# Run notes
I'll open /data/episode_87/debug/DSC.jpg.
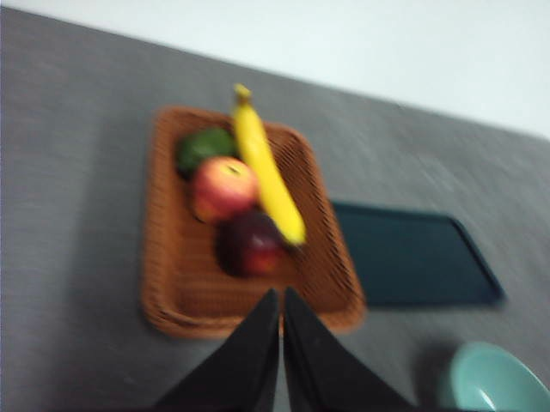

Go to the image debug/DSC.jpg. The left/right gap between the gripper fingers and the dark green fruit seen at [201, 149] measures 8.9 centimetres left.
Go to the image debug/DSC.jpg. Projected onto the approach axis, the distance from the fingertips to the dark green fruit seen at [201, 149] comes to 32.4 centimetres.
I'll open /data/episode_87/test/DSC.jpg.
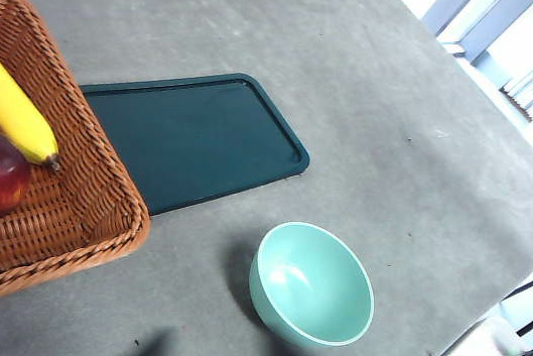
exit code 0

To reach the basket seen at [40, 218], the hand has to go left.
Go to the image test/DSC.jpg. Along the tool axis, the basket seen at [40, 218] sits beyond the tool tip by 25.4 centimetres.
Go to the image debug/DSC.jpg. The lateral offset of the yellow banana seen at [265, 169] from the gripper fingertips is 1.9 centimetres left.
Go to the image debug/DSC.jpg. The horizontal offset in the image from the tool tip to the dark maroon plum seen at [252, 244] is 2.8 centimetres left.
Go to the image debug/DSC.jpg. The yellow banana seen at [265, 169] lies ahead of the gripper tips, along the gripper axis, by 33.5 centimetres.
